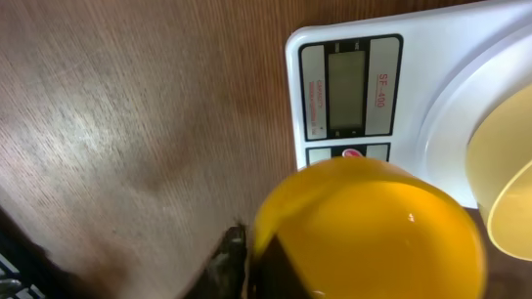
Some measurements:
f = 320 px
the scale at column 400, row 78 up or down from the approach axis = up
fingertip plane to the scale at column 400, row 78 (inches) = 4.2
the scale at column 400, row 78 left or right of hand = right
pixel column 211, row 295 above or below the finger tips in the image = below
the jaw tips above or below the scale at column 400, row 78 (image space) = below
